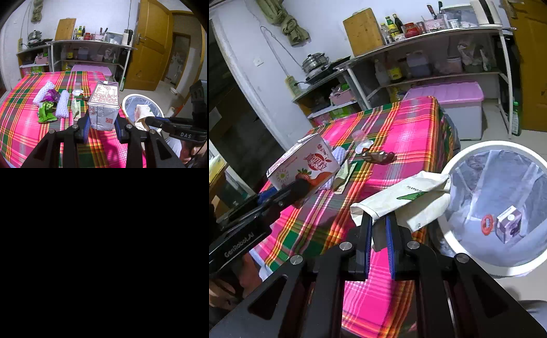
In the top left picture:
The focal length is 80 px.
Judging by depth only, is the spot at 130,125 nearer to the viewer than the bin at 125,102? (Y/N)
Y

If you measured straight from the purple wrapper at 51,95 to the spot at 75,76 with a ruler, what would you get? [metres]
0.252 metres

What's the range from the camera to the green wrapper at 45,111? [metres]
0.175 metres

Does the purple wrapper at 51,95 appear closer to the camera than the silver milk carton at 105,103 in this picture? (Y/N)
N

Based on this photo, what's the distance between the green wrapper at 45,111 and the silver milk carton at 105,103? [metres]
0.190 metres

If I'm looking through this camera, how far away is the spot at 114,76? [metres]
1.509 metres

